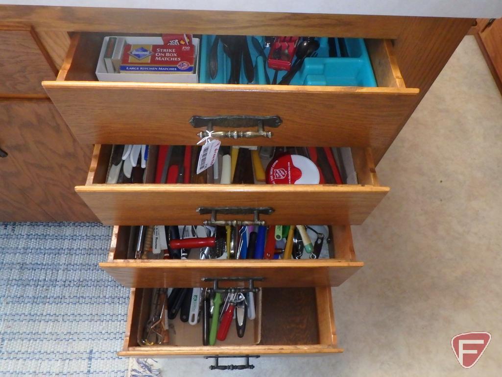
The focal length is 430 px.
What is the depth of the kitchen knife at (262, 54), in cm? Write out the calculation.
Edges: (253, 36), (270, 83)
Real size across the view ≈ 9.3 cm
Size in the image = √((270 - 253)² + (83 - 36)²) = 50 px
Depth = focal length · real size / size in the image = 430 · 9.3 / 50 = 80.0 cm
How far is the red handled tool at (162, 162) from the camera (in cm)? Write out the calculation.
Edges: (164, 145), (157, 183)
Real size across the view ≈ 7.8 cm
Size in the image = √((164 - 157)² + (183 - 145)²) = 39 px
Depth = focal length · real size / size in the image = 430 · 7.8 / 39 = 86.0 cm
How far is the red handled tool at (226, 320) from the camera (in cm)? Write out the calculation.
Edges: (233, 294), (221, 341)
Real size across the view ≈ 10.8 cm
Size in the image = √((233 - 221)² + (341 - 294)²) = 49 px
Depth = focal length · real size / size in the image = 430 · 10.8 / 49 = 94.8 cm
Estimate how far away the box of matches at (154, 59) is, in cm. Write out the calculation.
Edges: (98, 59), (199, 59)
Real size across the view ≈ 17.0 cm
Size in the image = 199 - 98 = 101 px
Depth = focal length · real size / size in the image = 430 · 17.0 / 101 = 72.4 cm
